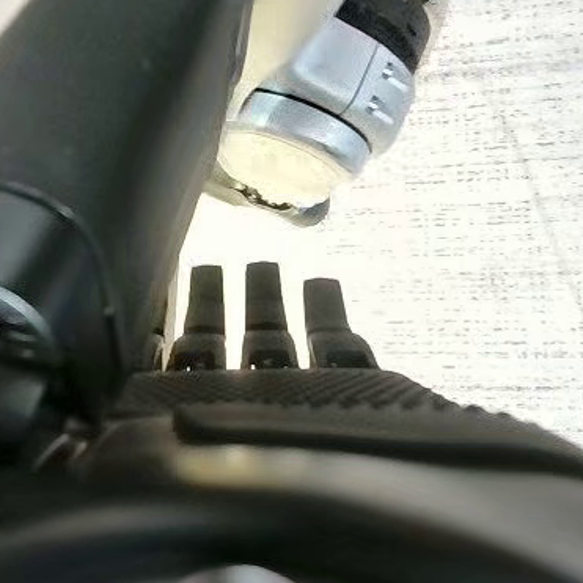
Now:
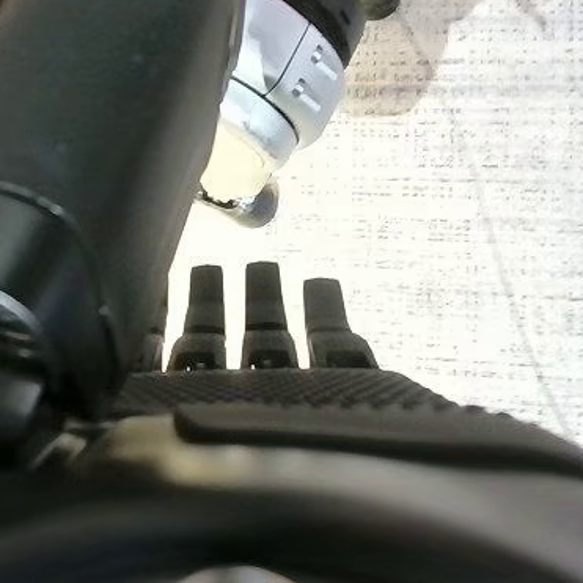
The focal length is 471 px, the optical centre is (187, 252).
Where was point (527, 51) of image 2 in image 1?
[574, 23]
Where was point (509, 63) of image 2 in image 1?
[557, 37]
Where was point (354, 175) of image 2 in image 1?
[405, 165]
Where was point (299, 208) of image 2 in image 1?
[352, 203]
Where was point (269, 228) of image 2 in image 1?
[323, 225]
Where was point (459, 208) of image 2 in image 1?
[517, 189]
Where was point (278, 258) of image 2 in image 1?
[334, 254]
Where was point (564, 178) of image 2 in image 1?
out of view
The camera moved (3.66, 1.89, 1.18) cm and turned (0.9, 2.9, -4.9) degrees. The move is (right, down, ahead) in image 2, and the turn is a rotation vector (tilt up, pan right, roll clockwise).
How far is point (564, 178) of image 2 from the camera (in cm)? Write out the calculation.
Match in image 1: out of view, so can't triangulate
Depth by eye ≈ 52.1 cm
